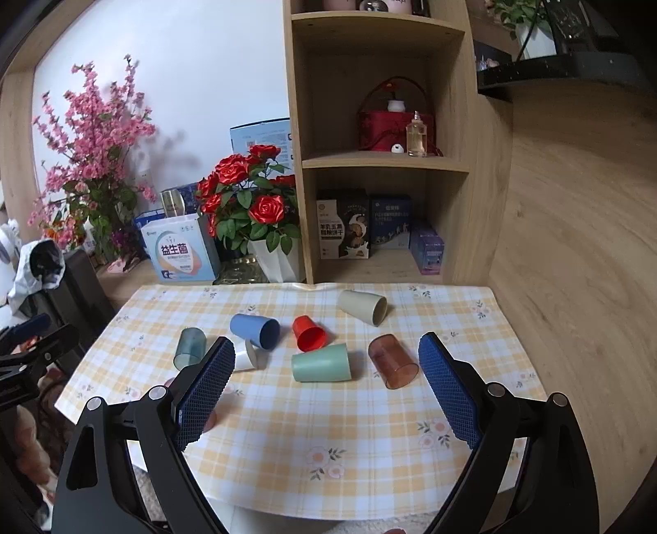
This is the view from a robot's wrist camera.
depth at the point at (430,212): 85.4 cm.
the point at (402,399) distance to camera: 41.4 cm.
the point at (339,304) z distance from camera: 62.2 cm.
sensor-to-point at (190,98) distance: 74.8 cm.
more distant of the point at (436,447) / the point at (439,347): The point at (436,447).
